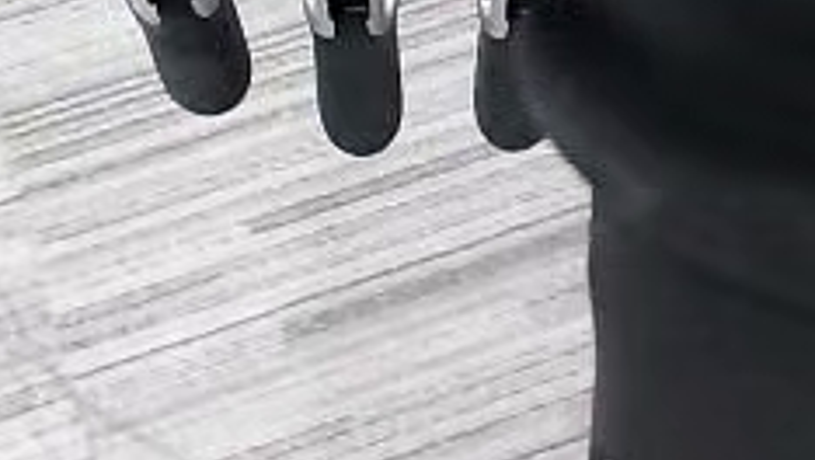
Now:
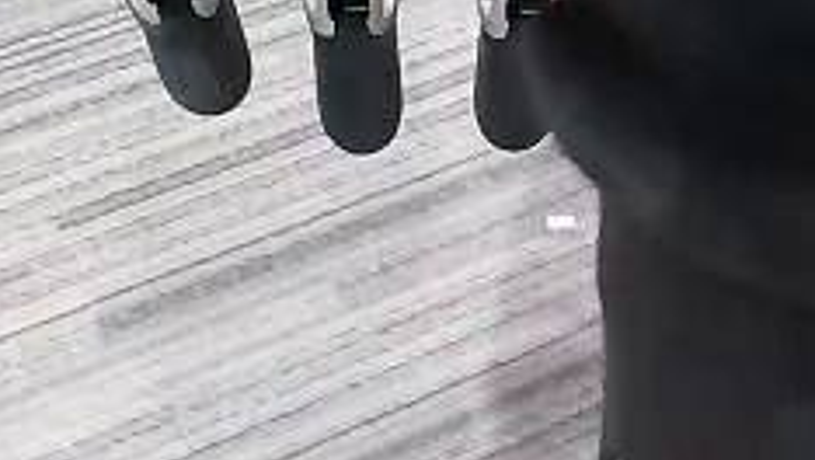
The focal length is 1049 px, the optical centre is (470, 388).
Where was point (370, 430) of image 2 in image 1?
[553, 454]
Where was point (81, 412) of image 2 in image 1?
[261, 418]
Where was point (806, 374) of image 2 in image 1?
on the gripper
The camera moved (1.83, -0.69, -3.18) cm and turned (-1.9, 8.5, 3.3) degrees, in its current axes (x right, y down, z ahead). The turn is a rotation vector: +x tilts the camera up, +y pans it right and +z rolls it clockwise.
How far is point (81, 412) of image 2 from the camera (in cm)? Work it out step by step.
In image 1: (261, 418)
Lens distortion: small
Without the rotation = (261, 418) rotated by (1.9, -8.5, -3.3) degrees = (94, 401)
Parallax in x = 94 - 81 = 13 px
Pixels from centre = 94 - 470 = -376 px
Depth = (focal length · move right - pixels from centre · move ahead) / parallax = (1049 · 1.83 - (-376) · (-3.18)) / 13 = (1919.67 - 1195.68) / 13 = 723.99 / 13 = 55.7 cm
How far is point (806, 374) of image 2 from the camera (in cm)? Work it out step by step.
In image 1: it moves with the camera, so can't triangulate
Depth ≈ 6.0 cm
